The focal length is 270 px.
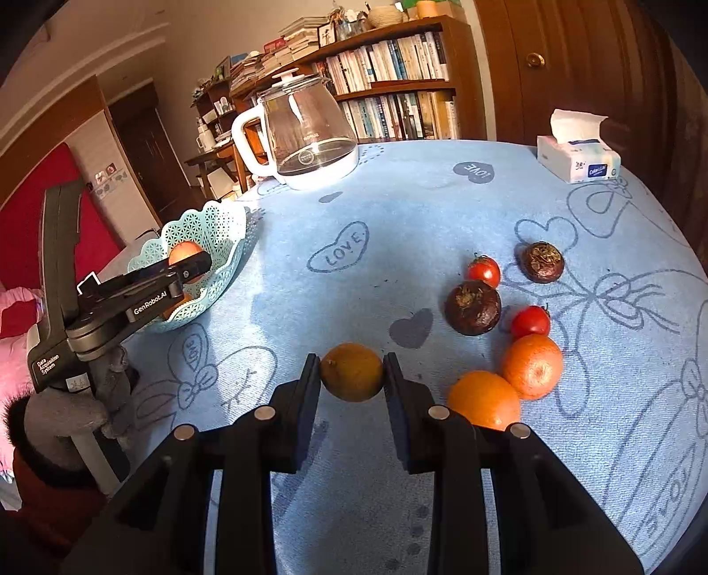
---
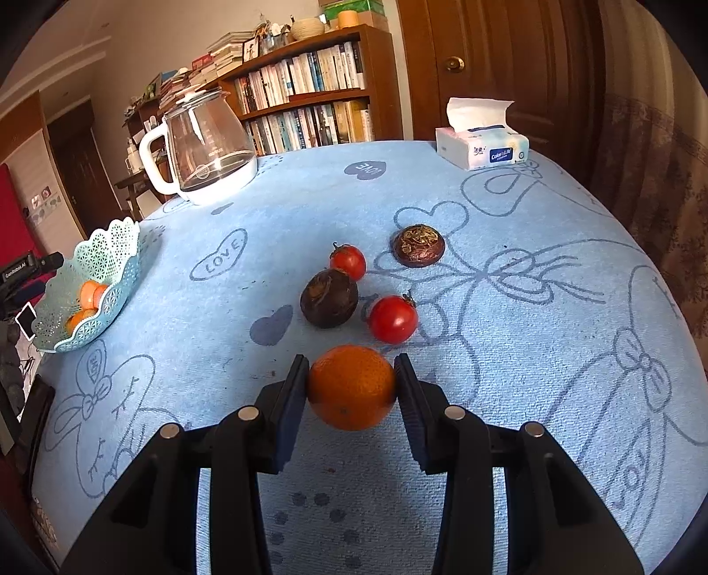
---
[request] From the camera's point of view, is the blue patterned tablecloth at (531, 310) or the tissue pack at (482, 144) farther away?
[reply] The tissue pack.
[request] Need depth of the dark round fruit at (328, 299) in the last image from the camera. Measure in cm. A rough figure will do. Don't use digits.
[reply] Seventeen centimetres.
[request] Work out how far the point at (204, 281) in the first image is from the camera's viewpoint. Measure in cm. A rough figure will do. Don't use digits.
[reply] Thirty-one centimetres.
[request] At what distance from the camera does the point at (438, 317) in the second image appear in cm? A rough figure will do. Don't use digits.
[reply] Seventeen centimetres.
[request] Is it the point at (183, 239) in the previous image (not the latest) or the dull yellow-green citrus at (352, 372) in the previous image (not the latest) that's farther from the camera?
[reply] The point at (183, 239) in the previous image (not the latest).
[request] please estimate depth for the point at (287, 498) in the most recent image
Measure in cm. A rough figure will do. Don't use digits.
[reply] Ten centimetres.
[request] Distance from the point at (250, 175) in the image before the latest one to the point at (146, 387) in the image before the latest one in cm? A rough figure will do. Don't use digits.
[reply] Two hundred twenty-five centimetres.
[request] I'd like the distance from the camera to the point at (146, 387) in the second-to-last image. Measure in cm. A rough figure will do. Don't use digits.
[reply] Twenty-one centimetres.
